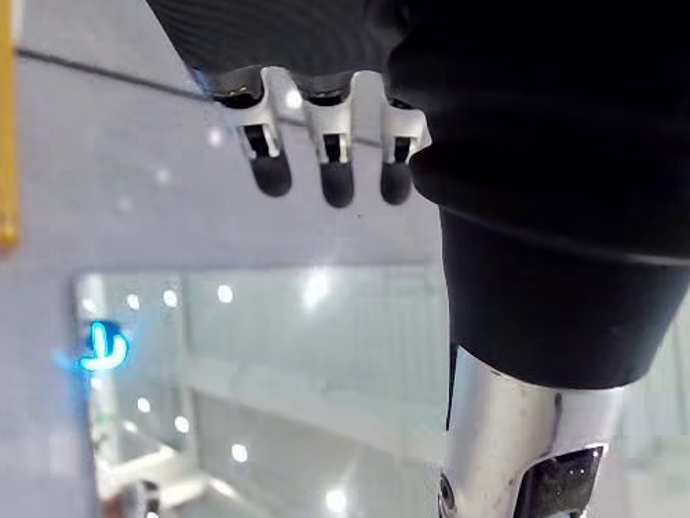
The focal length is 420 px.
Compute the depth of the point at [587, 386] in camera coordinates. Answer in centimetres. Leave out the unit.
9.6
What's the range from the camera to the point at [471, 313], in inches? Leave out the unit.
2.9
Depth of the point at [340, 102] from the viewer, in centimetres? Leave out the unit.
14.3
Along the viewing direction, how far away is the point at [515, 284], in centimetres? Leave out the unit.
6.6
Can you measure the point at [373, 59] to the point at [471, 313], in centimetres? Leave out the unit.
4.7
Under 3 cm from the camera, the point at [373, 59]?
no
